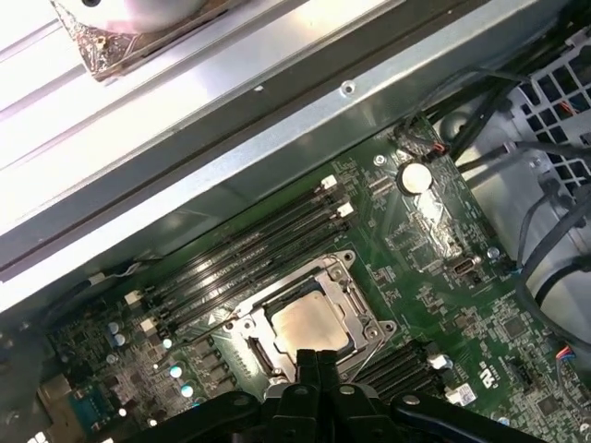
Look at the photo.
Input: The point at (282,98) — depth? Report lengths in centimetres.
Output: 10.3
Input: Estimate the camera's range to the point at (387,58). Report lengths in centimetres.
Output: 10.4
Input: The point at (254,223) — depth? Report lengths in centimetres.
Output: 24.9
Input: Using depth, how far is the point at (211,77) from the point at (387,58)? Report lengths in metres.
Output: 0.208
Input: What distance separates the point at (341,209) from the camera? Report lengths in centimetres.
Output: 23.3
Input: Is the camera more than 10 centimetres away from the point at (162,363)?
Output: yes
